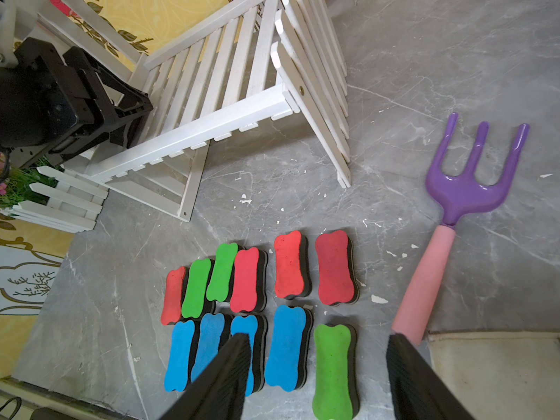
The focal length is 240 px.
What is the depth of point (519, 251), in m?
0.205
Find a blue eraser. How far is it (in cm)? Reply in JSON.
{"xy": [184, 328], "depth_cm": 30.0}
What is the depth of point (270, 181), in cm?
35.6
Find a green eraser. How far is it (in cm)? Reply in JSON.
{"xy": [335, 404], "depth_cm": 20.0}
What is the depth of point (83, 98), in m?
0.202
